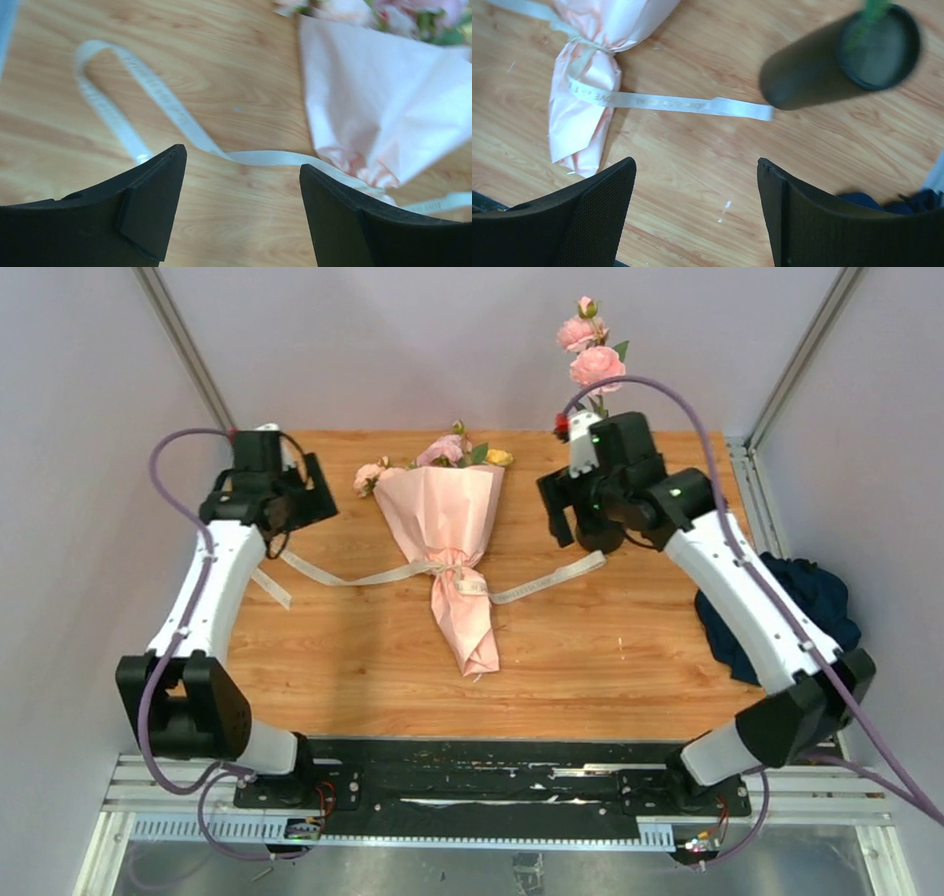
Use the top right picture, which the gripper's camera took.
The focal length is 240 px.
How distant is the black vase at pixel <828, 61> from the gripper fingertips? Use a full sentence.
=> The straight-line distance between the gripper tips and the black vase at pixel <828, 61> is 5.9in.
